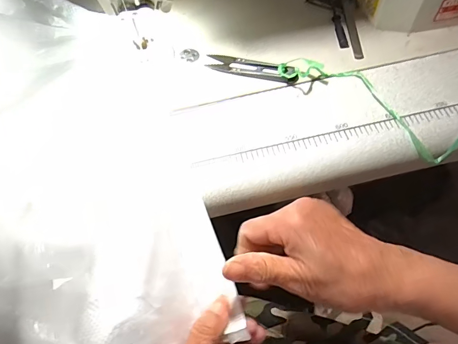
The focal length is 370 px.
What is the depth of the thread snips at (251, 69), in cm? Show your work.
Opposite edges: (206, 64), (297, 80)
Physical size ≈ 9.7 cm
Size in pixels = √((297 − 206)² + (80 − 64)²) = 92 px
Depth = focal length × physical size ÷ size in pixels = 370 × 9.7 ÷ 92 = 39.0 cm
